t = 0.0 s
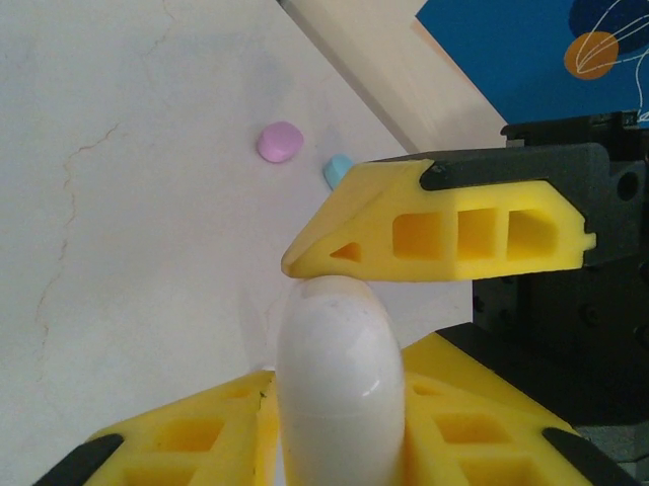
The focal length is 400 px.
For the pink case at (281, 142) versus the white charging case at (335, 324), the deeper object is the pink case.
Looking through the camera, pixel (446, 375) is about eleven centimetres away.
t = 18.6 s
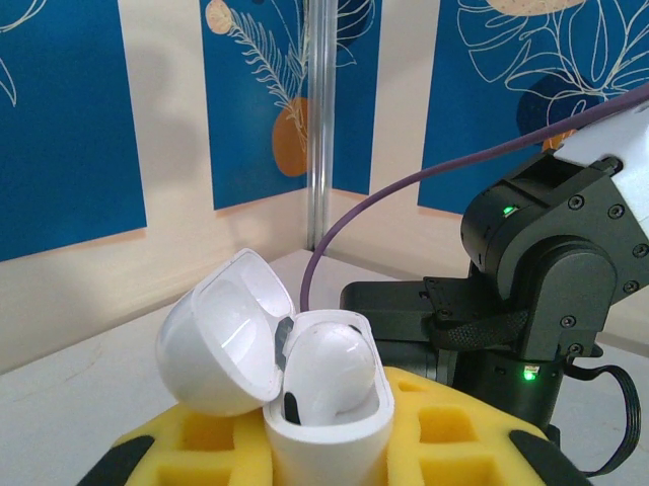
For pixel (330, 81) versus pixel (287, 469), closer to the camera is pixel (287, 469).
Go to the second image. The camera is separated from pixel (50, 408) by forty-three centimetres.
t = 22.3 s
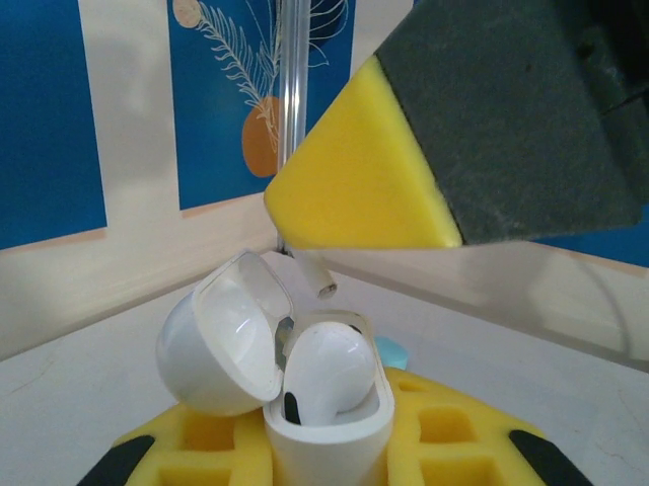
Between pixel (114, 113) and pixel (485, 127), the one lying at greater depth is pixel (114, 113).
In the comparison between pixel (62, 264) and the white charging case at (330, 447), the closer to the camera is the white charging case at (330, 447).
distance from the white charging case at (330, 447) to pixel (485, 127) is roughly six centimetres
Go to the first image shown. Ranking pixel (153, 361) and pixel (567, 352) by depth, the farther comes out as pixel (153, 361).
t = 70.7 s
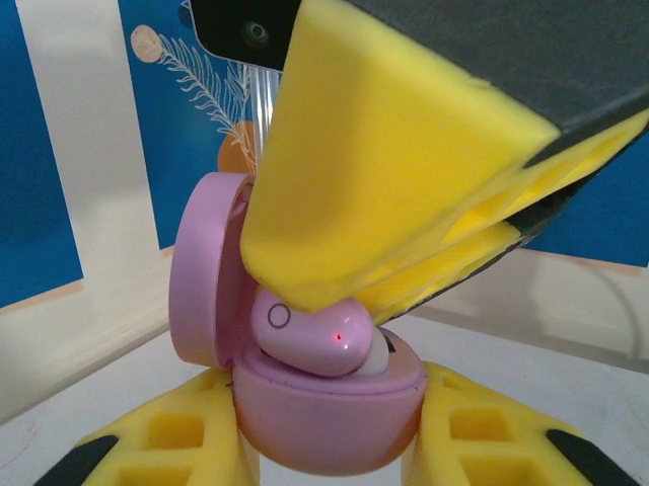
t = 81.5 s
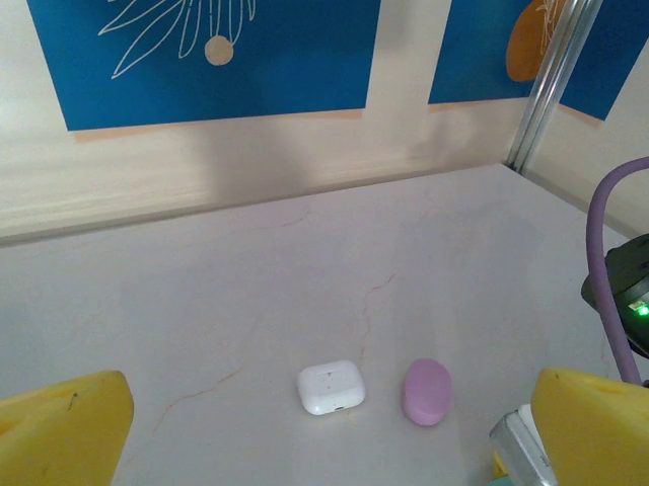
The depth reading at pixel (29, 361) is thirty-seven centimetres.
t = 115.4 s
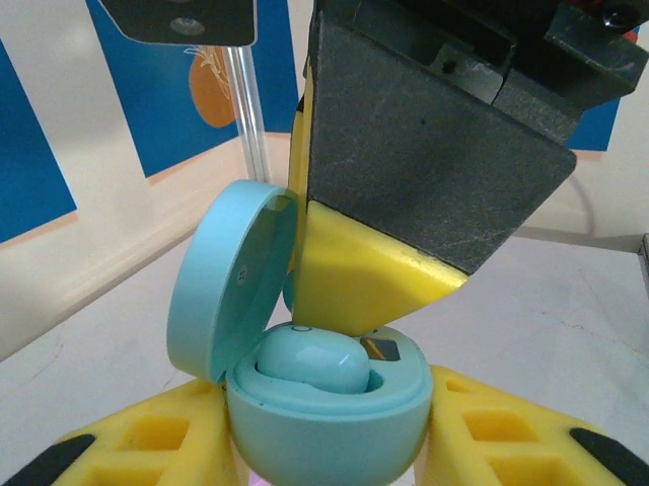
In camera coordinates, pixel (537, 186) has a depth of eight centimetres.
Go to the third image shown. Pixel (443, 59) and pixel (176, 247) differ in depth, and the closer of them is pixel (443, 59).
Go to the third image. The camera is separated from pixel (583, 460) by thirty-nine centimetres.
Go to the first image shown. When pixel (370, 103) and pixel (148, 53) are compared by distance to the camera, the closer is pixel (148, 53).
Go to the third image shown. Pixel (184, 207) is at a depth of sixty-eight centimetres.
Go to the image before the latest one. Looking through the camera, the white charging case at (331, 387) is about thirty-five centimetres away.
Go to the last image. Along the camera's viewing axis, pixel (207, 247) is six centimetres out.
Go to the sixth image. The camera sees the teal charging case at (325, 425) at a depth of six centimetres.
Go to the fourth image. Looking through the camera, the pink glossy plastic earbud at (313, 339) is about six centimetres away.
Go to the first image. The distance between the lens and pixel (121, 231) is thirty-two centimetres.
